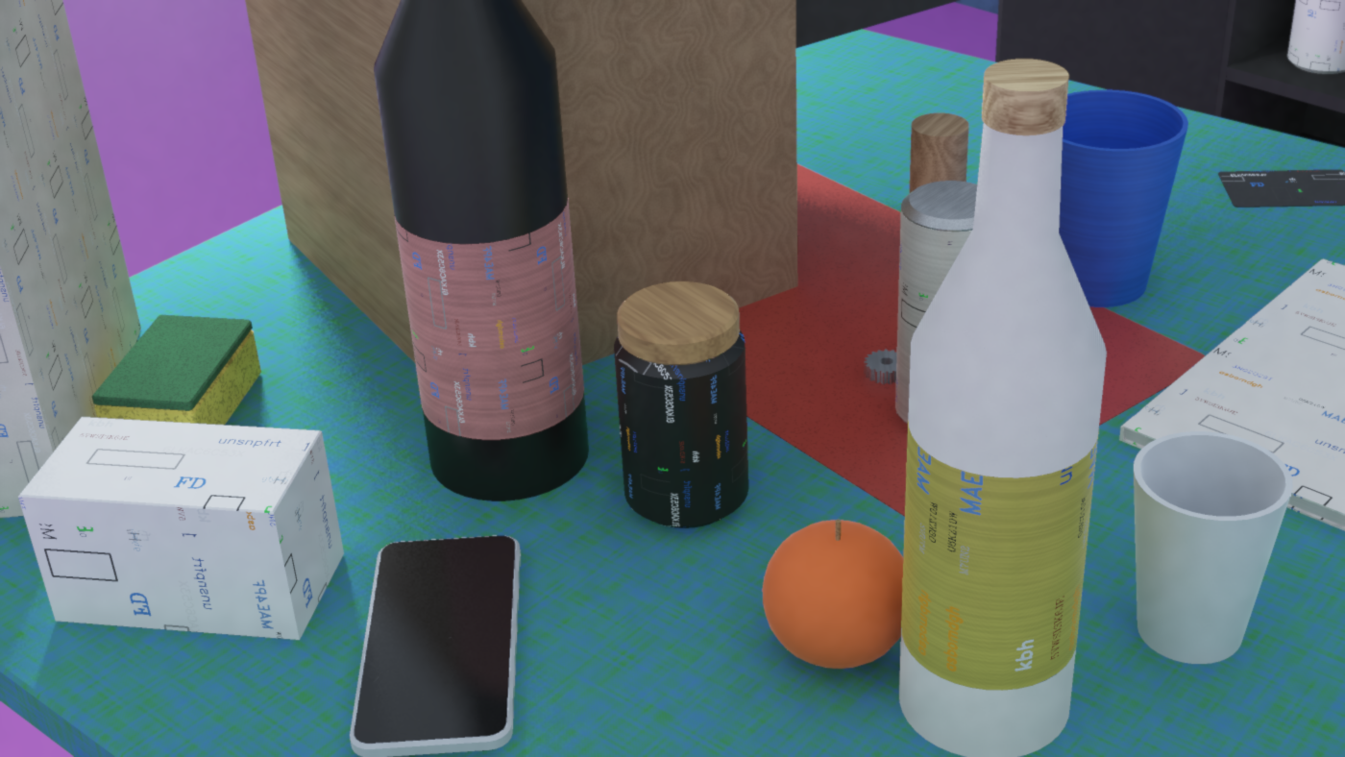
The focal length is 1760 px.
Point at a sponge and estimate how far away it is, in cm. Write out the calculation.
Position in the image: (183, 372)
Edges: (117, 365), (259, 373)
Apparent span = sqrt((259 - 117)^2 + (373 - 365)^2) = 142 px
True span ≈ 8.3 cm
Depth = focal length * true span / apparent span = 1760 * 8.3 / 142 = 102.9 cm
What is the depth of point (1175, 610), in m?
0.792
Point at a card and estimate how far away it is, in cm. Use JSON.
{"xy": [1284, 187], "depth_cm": 120.4}
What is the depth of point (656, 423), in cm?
87.1
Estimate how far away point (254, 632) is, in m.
0.851
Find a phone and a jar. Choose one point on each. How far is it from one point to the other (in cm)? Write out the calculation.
Phone: pixel (439, 648), depth ≈ 82.7 cm
Jar: pixel (682, 403), depth ≈ 86.3 cm
Gap across the image ≈ 16.2 cm
Depth gap = 86.3 - 82.7 = 3.6 cm
Straight-line distance = sqrt(gap across the image^2 + depth gap^2) = sqrt(16.2^2 + 3.6^2) = 16.6 cm
